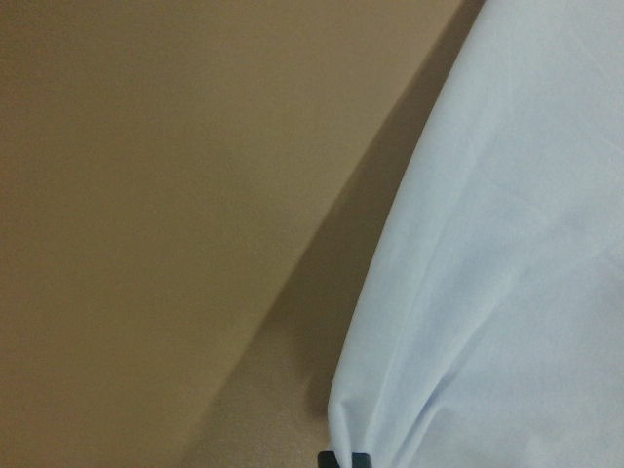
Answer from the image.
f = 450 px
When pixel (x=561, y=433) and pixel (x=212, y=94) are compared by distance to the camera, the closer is pixel (x=212, y=94).
